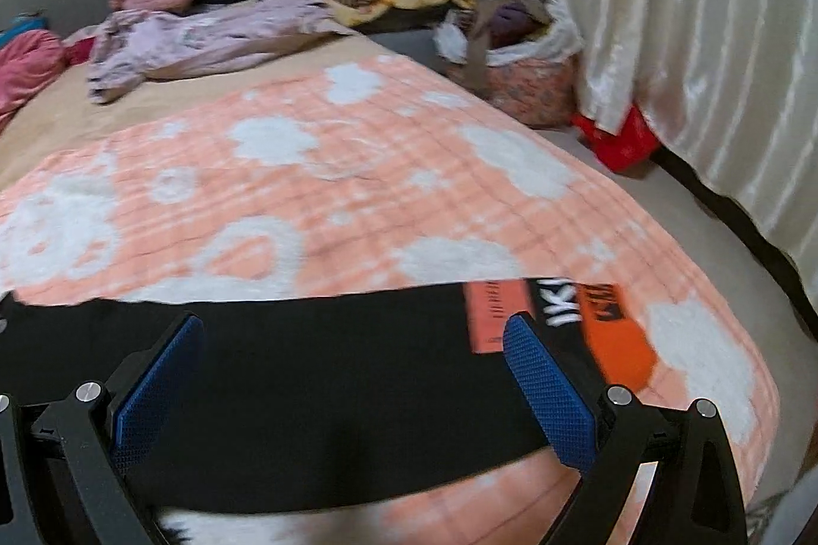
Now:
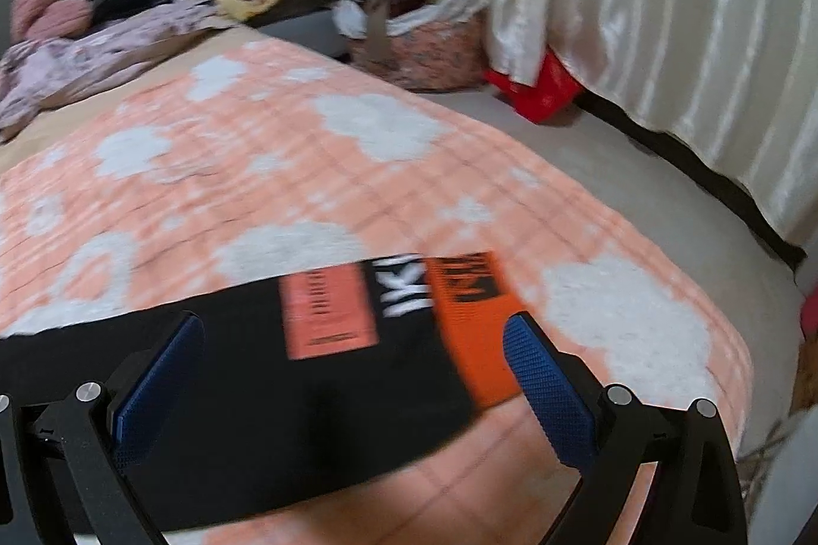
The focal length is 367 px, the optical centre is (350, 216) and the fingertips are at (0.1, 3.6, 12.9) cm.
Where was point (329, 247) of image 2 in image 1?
[497, 263]
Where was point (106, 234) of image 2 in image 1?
[260, 217]
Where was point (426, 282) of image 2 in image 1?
[576, 301]
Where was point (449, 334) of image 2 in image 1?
[591, 343]
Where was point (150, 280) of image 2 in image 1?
[324, 269]
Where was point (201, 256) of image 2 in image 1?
[376, 254]
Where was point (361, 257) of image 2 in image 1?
[526, 275]
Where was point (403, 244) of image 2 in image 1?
[554, 269]
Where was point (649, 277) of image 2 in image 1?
[719, 323]
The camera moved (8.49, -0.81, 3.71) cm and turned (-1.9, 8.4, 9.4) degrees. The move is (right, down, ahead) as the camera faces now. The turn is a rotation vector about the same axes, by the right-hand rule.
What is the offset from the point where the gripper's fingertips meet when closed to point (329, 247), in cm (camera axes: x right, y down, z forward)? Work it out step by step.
Match in image 1: (497, 263)
Lens distortion: too large to triangulate
Depth by eye ≈ 22.5 cm
Right of the camera = (x - centre x) × depth / focal length = (329 - 350) × 22.5 / 367 = -1.3 cm
Down from the camera = (y - centre y) × depth / focal length = (247 - 216) × 22.5 / 367 = 1.9 cm
From the fingertips = (right, down, depth) - fingertips = (-1.3, 1.9, 22.5) - (0.1, 3.6, 12.9) = (-1.4, -1.7, 9.6) cm
Would closing now pinch that exact spot? no
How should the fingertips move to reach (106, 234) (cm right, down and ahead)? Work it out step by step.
Match in image 1: (260, 217)
Lens distortion: too large to triangulate
Depth by eye ≈ 26.2 cm
Right of the camera ≈ -20.7 cm
Down from the camera ≈ 1.5 cm
From the fingertips = (right, down, depth) - fingertips = (-20.7, 1.5, 26.2) - (0.1, 3.6, 12.9) = (-20.8, -2.1, 13.3) cm
Would closing now pinch that exact spot? no
